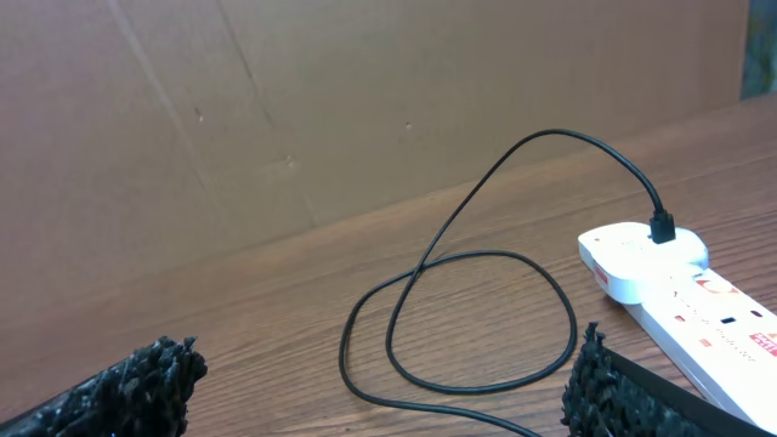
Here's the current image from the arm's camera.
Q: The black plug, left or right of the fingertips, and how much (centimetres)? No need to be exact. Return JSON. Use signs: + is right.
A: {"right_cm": 18}
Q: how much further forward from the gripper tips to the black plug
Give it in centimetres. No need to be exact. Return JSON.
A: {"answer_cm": 17}
